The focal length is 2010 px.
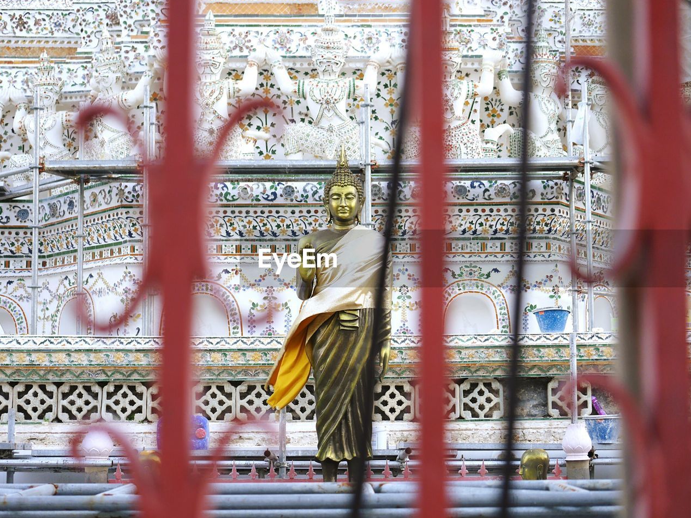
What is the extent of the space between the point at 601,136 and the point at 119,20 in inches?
201

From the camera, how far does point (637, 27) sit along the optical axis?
9.52ft

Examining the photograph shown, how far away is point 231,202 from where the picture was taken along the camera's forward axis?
60.7 ft

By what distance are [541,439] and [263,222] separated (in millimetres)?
5846

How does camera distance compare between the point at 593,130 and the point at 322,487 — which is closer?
the point at 322,487

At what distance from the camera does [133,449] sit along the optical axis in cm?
257

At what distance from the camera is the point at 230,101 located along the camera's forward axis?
1931 centimetres

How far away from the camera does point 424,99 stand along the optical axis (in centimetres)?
270

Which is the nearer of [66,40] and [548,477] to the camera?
[548,477]

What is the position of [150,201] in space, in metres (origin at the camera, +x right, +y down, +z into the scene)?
(-0.25, -0.07, 2.61)

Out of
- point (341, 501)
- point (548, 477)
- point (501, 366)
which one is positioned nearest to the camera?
point (341, 501)

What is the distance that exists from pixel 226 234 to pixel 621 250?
15949 millimetres

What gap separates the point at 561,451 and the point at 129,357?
3140 mm

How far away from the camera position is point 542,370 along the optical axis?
1374cm

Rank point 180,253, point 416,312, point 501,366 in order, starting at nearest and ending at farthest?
point 180,253 < point 501,366 < point 416,312

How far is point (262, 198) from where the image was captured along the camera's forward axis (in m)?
18.6

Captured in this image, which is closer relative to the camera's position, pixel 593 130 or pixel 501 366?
pixel 501 366

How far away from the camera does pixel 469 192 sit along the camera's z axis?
18782mm

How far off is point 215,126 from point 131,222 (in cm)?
121

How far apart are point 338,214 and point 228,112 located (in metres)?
9.94

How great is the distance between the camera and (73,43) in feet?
74.7

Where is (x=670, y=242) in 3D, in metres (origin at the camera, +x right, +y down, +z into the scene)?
(0.45, -0.02, 2.81)

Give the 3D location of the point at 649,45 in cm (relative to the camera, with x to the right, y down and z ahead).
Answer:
(43, -30, 284)
